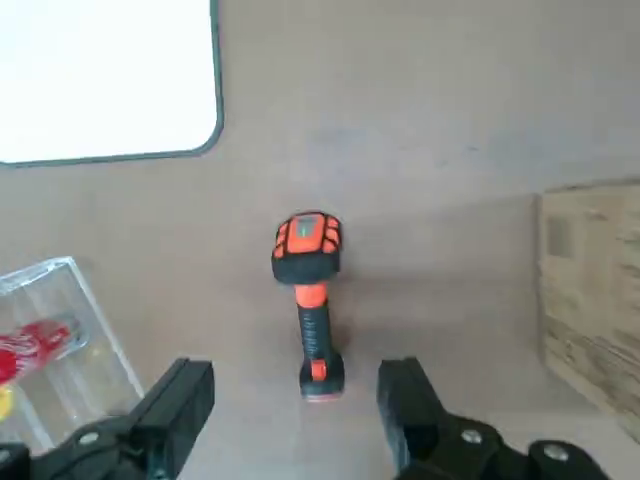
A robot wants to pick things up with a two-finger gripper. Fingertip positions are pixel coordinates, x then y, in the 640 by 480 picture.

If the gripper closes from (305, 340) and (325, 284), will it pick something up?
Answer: No

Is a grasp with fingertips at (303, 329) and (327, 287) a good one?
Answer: No

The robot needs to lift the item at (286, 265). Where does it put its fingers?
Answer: [[290, 311], [339, 305]]

